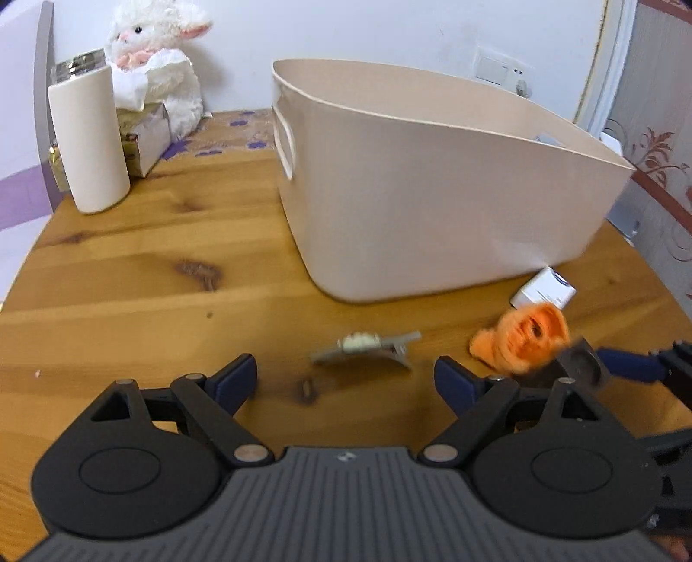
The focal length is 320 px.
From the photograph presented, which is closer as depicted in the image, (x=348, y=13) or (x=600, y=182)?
(x=600, y=182)

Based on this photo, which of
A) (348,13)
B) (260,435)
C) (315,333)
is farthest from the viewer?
(348,13)

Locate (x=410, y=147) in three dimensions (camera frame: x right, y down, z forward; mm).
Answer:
(23, -50, 112)

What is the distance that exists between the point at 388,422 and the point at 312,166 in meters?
0.125

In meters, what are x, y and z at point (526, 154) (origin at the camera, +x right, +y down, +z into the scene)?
(0.082, -0.059, 0.125)

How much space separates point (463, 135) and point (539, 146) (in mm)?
47

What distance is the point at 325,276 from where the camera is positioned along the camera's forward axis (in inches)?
6.98

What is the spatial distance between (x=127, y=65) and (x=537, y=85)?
2.618 feet

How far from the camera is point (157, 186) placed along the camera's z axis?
27.4 centimetres

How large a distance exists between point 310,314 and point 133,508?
153 millimetres

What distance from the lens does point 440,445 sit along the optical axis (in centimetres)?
6.3

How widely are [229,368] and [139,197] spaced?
239 mm

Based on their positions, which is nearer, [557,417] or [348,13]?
[557,417]

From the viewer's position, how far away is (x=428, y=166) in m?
0.120

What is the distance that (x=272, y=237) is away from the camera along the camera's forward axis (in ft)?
0.769

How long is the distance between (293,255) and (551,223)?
0.587ft

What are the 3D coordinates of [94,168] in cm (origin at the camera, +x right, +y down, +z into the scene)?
(-22.6, -10.1, 20.7)

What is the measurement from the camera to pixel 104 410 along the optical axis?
7.0cm

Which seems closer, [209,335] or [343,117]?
[343,117]

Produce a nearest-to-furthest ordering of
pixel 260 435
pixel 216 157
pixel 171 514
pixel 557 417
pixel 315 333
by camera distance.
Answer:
1. pixel 171 514
2. pixel 557 417
3. pixel 260 435
4. pixel 315 333
5. pixel 216 157

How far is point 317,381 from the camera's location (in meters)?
0.158

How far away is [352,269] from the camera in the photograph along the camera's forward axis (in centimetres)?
16.6

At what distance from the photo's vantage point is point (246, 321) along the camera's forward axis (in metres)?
0.178
